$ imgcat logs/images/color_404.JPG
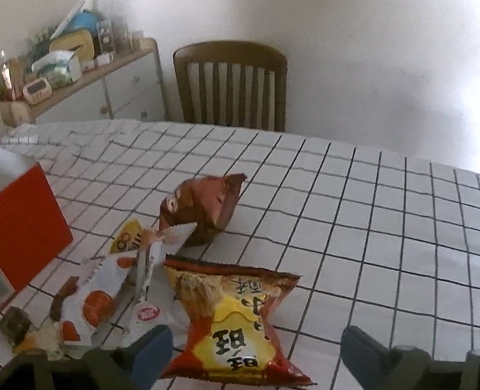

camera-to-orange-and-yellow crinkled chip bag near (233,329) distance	8 in.
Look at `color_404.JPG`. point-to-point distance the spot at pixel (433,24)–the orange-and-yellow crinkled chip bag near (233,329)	40 in.
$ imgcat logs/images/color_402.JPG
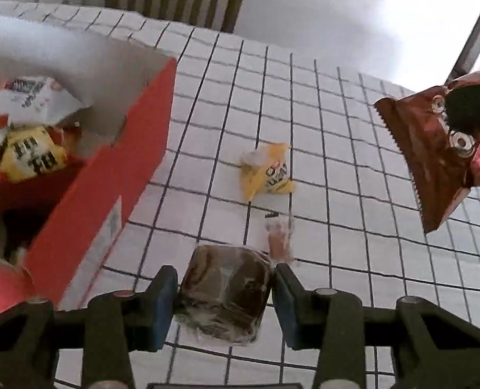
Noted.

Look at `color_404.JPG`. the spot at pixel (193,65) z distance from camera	45 in.
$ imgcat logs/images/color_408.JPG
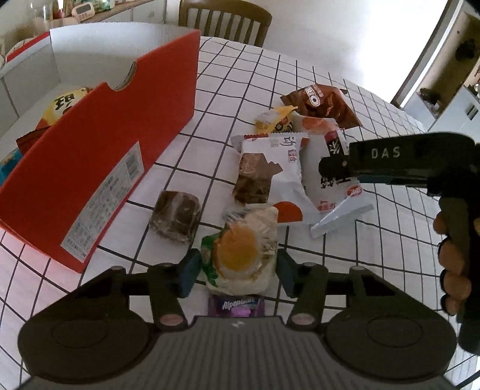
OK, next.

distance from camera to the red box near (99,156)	5 in.
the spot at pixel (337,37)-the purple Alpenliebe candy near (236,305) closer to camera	The purple Alpenliebe candy near (236,305).
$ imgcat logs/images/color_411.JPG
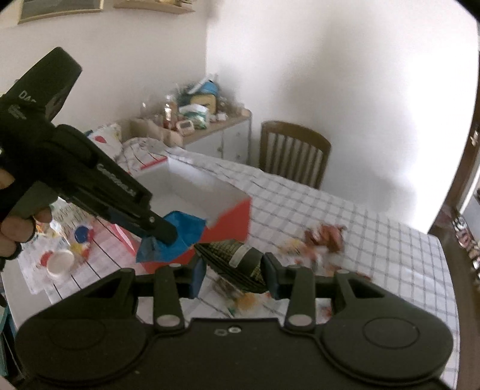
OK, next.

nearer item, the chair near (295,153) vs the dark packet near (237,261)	The dark packet.
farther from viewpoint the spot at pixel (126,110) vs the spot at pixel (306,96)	The spot at pixel (306,96).
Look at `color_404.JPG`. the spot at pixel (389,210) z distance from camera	14 in.
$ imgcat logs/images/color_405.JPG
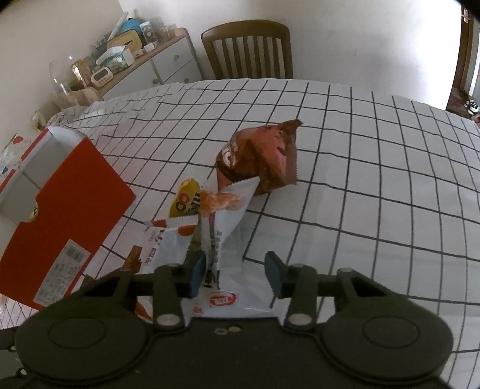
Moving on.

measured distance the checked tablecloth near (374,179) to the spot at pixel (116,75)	34 in.
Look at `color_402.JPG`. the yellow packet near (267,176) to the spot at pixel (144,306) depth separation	10 in.
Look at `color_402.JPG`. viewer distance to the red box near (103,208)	9 in.
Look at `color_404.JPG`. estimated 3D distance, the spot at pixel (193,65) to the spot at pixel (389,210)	39 in.
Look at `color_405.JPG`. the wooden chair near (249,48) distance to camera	32 in.
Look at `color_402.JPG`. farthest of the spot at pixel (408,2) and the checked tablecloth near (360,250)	The spot at pixel (408,2).
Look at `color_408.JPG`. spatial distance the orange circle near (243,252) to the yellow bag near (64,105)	7 in.
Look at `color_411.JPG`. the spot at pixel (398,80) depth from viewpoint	29 in.
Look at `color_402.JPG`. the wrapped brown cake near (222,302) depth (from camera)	5 in.
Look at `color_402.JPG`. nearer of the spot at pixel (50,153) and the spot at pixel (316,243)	The spot at pixel (50,153).
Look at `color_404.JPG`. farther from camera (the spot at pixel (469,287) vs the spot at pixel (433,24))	The spot at pixel (433,24).
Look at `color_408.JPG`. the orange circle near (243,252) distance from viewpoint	5 in.
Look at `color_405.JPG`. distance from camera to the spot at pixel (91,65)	23 in.
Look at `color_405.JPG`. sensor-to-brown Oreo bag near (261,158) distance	7 in.
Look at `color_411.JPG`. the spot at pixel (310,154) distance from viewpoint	45 in.
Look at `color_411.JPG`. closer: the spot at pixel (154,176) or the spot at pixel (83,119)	The spot at pixel (154,176).
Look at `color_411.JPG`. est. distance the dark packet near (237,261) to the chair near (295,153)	46 in.
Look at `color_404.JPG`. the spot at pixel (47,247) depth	13 in.
